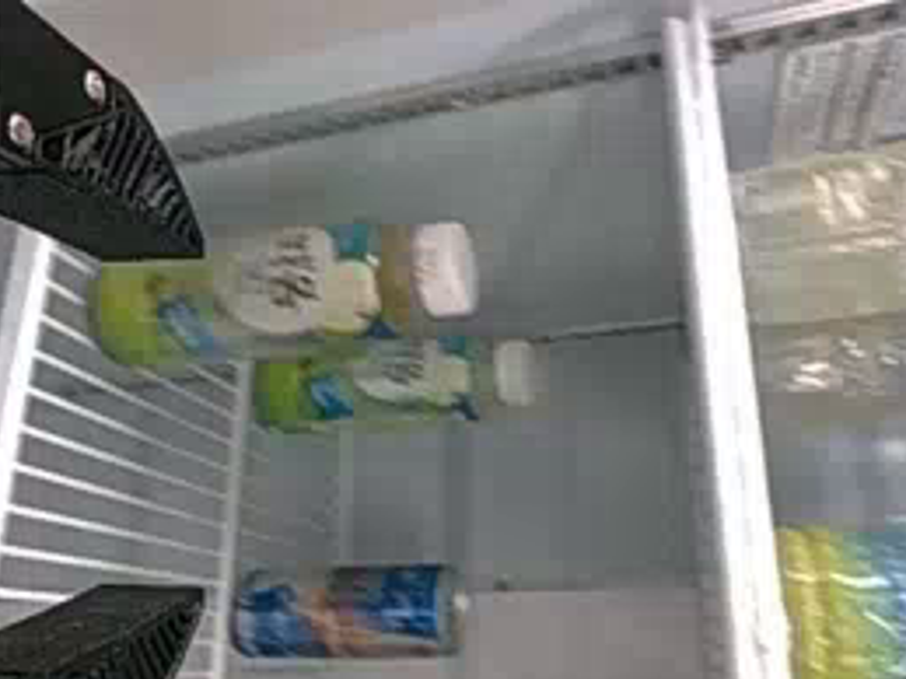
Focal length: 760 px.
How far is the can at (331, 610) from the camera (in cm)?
44.4
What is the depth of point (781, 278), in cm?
28.1
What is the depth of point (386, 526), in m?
0.620
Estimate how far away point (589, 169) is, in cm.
38.6
